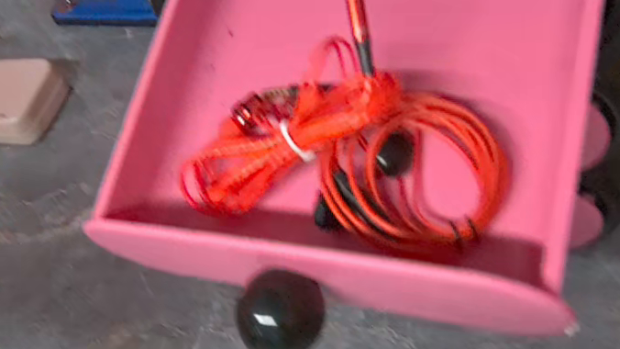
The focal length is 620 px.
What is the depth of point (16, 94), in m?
0.533
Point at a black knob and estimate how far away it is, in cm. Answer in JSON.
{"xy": [281, 309], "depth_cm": 19.8}
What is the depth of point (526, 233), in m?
0.202
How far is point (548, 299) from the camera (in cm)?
16.4
